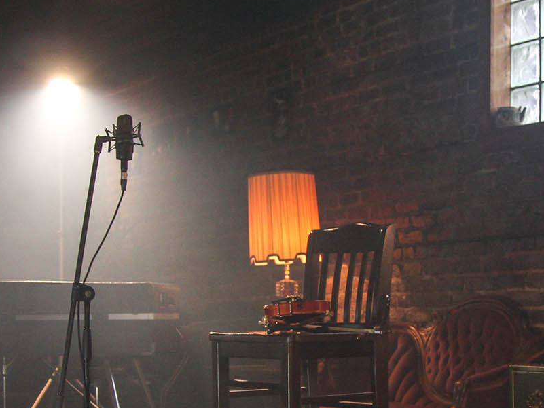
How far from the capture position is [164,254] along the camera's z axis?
8.70 metres

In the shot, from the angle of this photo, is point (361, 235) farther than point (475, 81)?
No

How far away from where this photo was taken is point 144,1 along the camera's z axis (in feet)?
27.5

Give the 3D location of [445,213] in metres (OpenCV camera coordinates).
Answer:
(1.00, 0.05, 5.70)

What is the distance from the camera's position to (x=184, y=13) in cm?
820

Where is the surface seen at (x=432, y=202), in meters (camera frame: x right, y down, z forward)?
(0.95, -0.01, 5.79)

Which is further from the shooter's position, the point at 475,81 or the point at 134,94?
the point at 134,94

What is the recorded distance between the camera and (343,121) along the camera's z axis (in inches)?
258

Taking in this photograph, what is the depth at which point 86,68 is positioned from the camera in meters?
10.0

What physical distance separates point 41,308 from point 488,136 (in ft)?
8.42

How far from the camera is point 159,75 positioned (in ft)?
29.0

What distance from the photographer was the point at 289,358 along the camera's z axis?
3447 millimetres

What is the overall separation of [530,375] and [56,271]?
7.63 meters

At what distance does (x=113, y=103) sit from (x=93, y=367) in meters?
4.29

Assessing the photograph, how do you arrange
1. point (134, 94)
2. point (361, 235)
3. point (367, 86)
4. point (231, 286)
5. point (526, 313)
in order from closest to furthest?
point (361, 235)
point (526, 313)
point (367, 86)
point (231, 286)
point (134, 94)

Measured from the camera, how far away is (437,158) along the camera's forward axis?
18.9 ft

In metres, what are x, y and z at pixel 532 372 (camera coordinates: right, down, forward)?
(1.15, 0.75, 4.30)

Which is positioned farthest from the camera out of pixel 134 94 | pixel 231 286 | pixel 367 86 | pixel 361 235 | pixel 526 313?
pixel 134 94

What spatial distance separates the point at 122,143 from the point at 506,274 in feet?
8.55

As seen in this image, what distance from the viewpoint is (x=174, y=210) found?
854 cm

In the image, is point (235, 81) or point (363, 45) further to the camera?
point (235, 81)

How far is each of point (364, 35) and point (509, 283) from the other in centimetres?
204

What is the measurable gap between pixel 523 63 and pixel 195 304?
366cm
